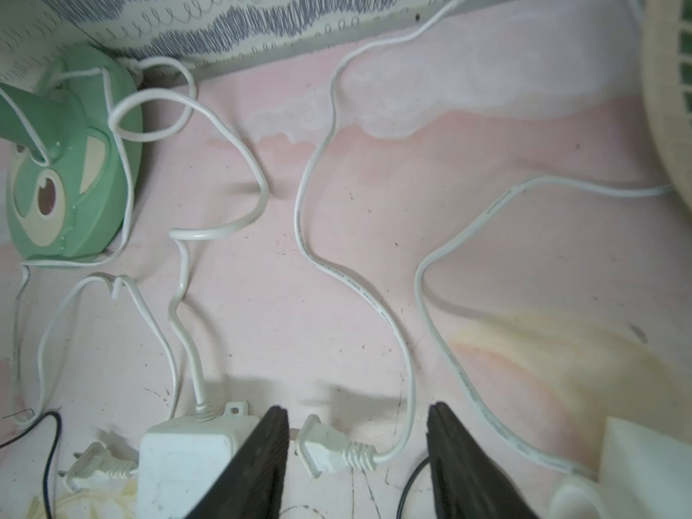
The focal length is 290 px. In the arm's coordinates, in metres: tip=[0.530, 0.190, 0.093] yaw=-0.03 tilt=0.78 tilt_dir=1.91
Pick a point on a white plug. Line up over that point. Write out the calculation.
White plug: at (325, 450)
Going straight down, the gripper lands at: (400, 387)
Gap right in the picture ≈ -0.041 m
Gap up in the picture ≈ -0.031 m
Picture right, in the arm's axes = (cos(yaw), sin(yaw)) = (cos(-0.03), sin(-0.03)) = (1.000, -0.030)
Picture up, in the arm's axes = (-sin(yaw), cos(yaw)) = (0.030, 1.000)
Move = gap right * picture right + gap up * picture up = -0.041 * (1.000, -0.030) + (-0.031) * (0.030, 1.000) = (-0.042, -0.030) m
New position = tip + move = (0.530, 0.190) + (-0.042, -0.030) = (0.488, 0.160) m
Length of the move = sqrt((-0.042)^2 + (-0.030)^2) = 0.052 m
Lined up already (within 0.02 m)? 0.052 >= 0.02, so no
